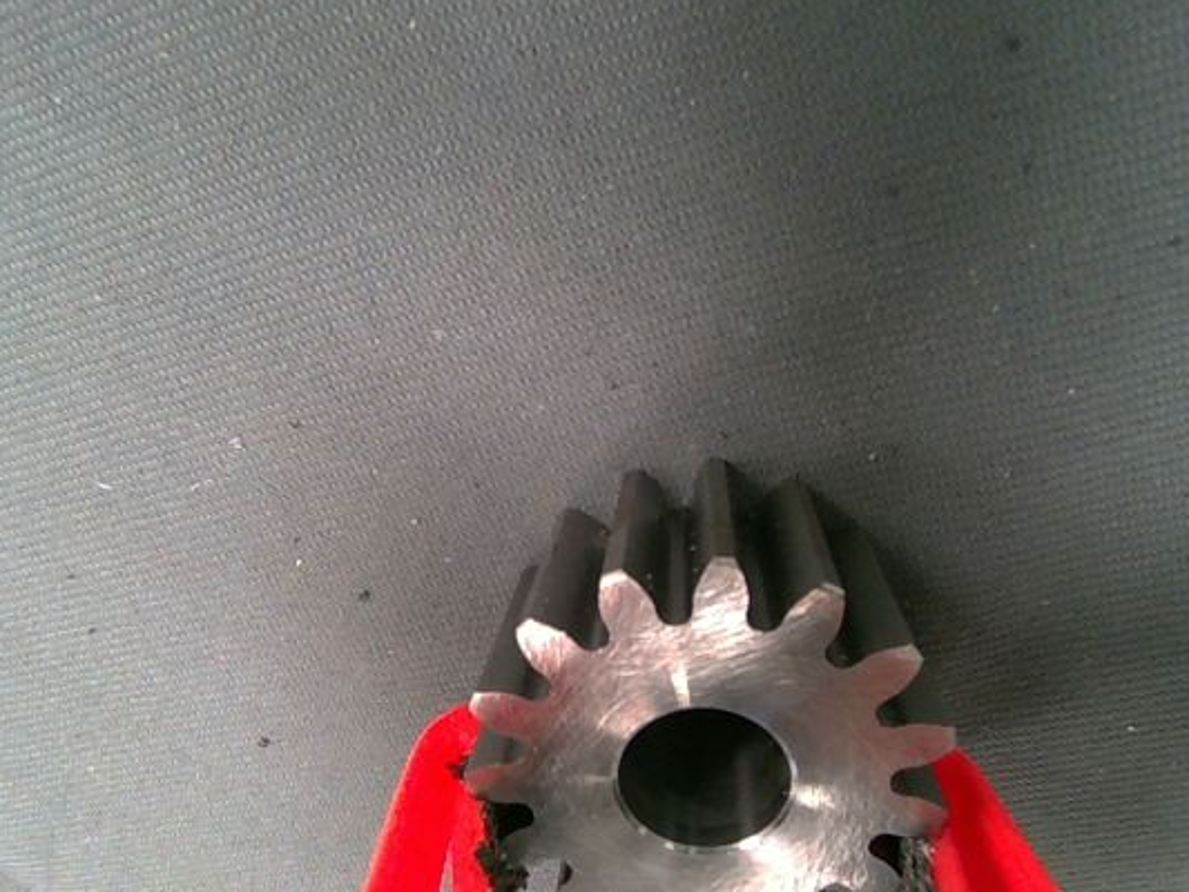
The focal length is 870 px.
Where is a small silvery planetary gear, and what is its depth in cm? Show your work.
Location: (701, 748)
Endpoints: (533, 819), (895, 607)
Apparent size = √((895 − 533)² + (819 − 607)²) = 420 px
Physical size ≈ 3.7 cm
Depth = focal length × physical size / apparent size = 870 × 3.7 / 420 = 7.7 cm
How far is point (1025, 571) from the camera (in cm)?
9.1
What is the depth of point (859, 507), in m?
0.090
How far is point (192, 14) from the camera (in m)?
0.076
